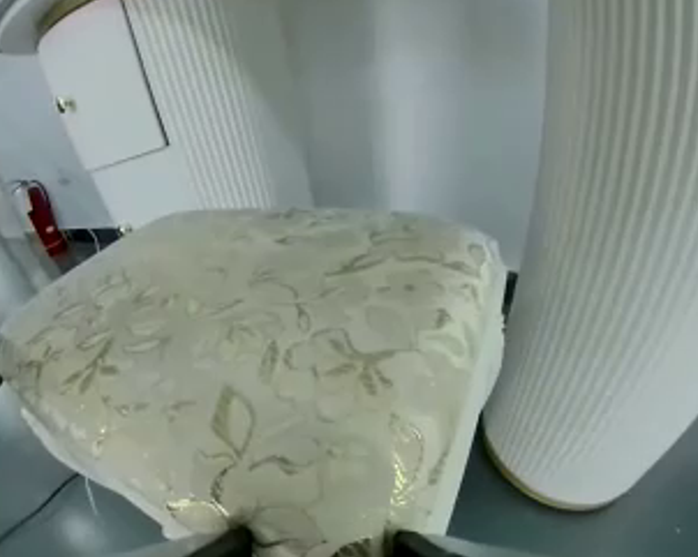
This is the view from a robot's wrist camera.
Estimate how far the surface at (352, 398) lies from the surface at (391, 521) in the physical scene. (in inches) A rough figure will do.
~2 inches
Measured from the camera, is the surface at (343, 532) farther than the stool near (273, 345)? Yes or no?
no
which is nearer, the surface at (290, 479) or the surface at (213, 398)
the surface at (290, 479)
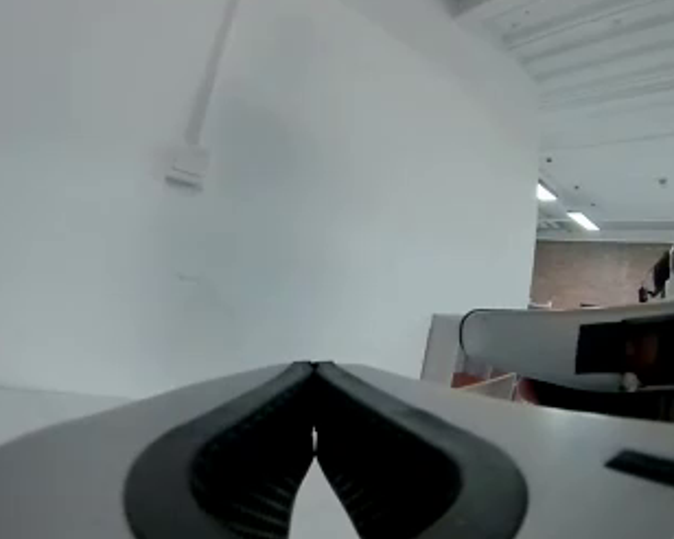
Estimate how far the surface at (294, 84) lies from the surface at (408, 296) in the physical scene. (in inches) A rough figure will do.
~33 inches
Measured from the camera, is the surface at (294, 84) farther than the surface at (414, 218)? Yes or no?
no
which is nearer, the surface at (40, 318) or the surface at (491, 349)
the surface at (491, 349)
